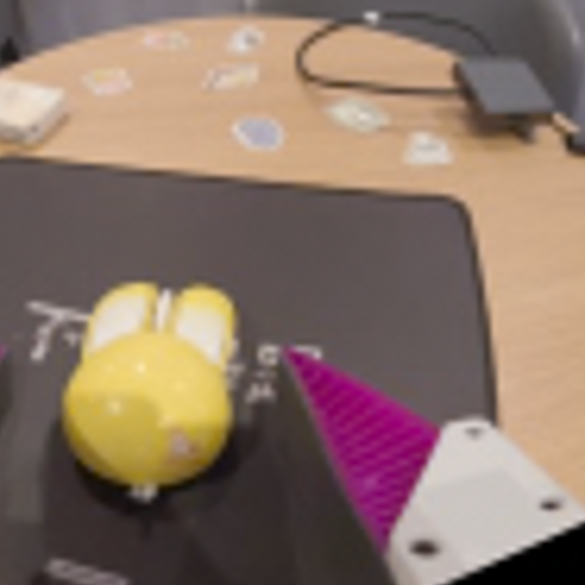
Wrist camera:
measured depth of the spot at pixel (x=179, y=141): 34.0 centimetres.
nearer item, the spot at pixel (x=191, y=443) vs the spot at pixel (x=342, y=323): The spot at pixel (x=191, y=443).
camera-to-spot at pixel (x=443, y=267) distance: 28.5 centimetres.
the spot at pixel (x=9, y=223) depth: 27.4 centimetres.
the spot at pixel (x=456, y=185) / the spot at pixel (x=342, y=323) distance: 13.6 centimetres.
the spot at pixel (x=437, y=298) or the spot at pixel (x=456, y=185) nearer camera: The spot at pixel (x=437, y=298).
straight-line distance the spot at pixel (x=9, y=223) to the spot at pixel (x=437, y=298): 23.2 centimetres.
